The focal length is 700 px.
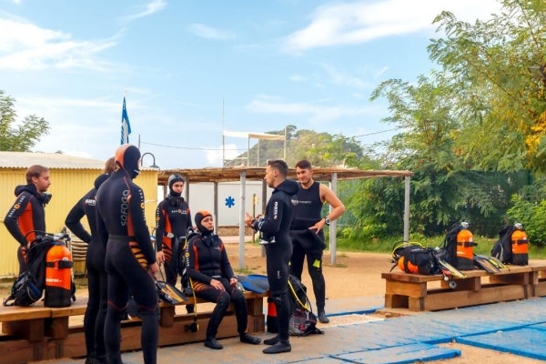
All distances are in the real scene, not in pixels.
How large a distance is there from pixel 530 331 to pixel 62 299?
477 centimetres

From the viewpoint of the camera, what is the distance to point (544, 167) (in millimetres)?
16640

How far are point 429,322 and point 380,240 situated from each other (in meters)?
17.5

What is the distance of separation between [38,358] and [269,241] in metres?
2.10

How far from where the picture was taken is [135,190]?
16.1 feet

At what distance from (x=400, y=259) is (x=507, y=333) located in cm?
173

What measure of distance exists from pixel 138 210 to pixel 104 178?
0.99 meters

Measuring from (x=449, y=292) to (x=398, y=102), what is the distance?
20.0 meters

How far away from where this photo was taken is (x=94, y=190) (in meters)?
5.59

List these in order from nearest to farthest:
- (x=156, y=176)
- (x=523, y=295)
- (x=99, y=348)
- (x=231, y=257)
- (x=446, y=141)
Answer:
(x=99, y=348)
(x=523, y=295)
(x=156, y=176)
(x=231, y=257)
(x=446, y=141)

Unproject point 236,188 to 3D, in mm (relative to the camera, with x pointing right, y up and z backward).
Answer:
(-1656, -307, -31669)

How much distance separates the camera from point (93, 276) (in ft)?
18.0

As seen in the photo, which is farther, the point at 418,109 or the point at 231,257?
the point at 418,109

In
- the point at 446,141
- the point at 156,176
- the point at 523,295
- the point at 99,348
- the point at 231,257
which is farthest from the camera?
the point at 446,141

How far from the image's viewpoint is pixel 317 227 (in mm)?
7237

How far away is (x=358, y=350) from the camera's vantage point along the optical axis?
20.3 feet

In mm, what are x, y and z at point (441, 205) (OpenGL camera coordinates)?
(5803, -798, -24253)

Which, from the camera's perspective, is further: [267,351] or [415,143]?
[415,143]

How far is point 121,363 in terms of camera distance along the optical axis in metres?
5.00

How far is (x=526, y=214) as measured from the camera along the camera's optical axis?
2198cm

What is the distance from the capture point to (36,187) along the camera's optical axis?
6.05m

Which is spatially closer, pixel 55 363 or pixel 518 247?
pixel 55 363

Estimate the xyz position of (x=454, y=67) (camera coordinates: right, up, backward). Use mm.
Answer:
(4321, 2719, -16782)
